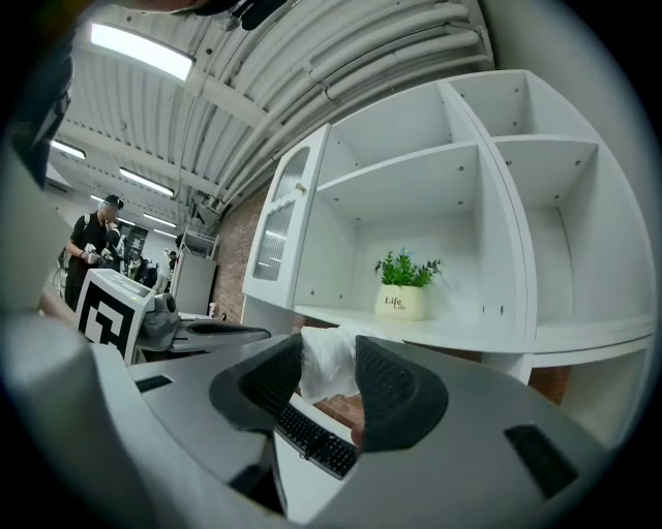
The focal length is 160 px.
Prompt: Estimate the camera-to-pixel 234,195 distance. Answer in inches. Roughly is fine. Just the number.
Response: 84

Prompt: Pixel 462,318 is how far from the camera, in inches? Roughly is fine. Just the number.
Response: 12

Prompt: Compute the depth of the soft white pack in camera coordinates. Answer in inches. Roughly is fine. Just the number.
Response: 4

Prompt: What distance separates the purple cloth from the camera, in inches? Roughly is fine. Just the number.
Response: not found

